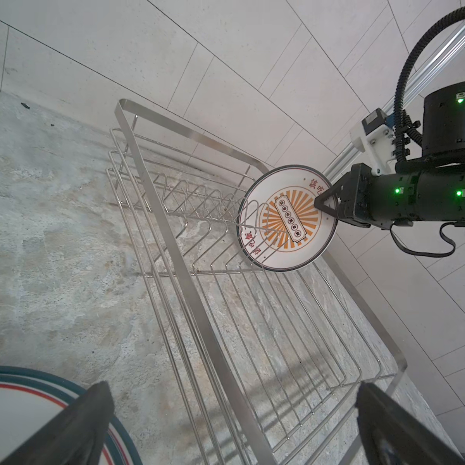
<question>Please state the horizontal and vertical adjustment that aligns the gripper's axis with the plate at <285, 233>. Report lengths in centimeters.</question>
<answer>Right: 9.7 centimetres and down: 9.5 centimetres</answer>
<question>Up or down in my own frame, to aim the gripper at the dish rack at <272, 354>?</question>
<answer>Down</answer>
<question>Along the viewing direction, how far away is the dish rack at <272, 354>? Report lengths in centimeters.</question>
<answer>37.1 centimetres</answer>
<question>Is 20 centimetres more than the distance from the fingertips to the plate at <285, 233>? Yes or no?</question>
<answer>No</answer>
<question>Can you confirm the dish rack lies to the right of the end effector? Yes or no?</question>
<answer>Yes</answer>
